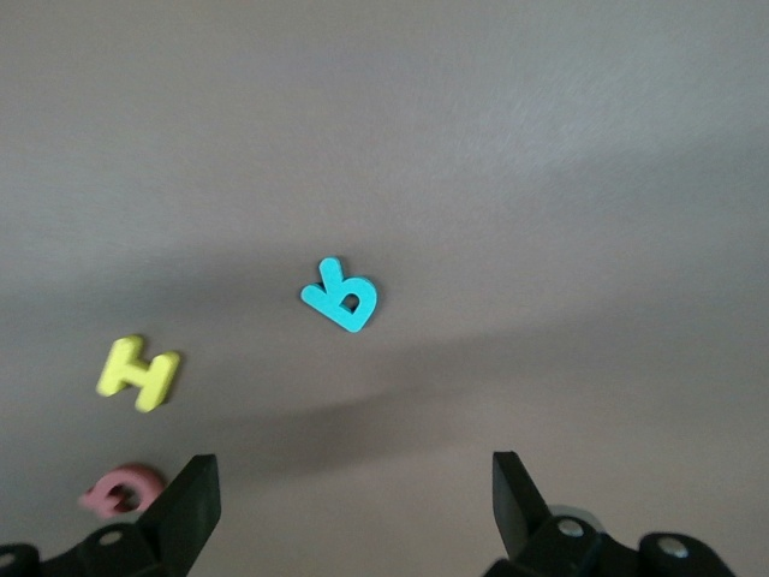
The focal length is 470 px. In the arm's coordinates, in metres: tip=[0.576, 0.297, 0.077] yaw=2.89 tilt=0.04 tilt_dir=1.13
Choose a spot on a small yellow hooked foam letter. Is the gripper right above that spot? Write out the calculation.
Small yellow hooked foam letter: pixel (126, 369)
Spot straight below the gripper: (365, 382)
Gap right in the image ≈ -0.120 m
Gap up in the image ≈ 0.012 m
Image right, in the arm's axes = (cos(yaw), sin(yaw)) = (cos(2.89), sin(2.89)) = (-0.969, 0.249)
Image up, in the arm's axes = (-sin(yaw), cos(yaw)) = (-0.249, -0.969)
Move = gap right * image right + gap up * image up = -0.120 * (-0.969, 0.249) + 0.012 * (-0.249, -0.969) = (0.113, -0.042) m
Target = tip + move = (0.576, 0.297) + (0.113, -0.042) = (0.689, 0.255) m
Length of the move = sqrt(0.113^2 + (-0.042)^2) = 0.121 m
Lined up (within 0.02 m)? 0.121 >= 0.02, so no
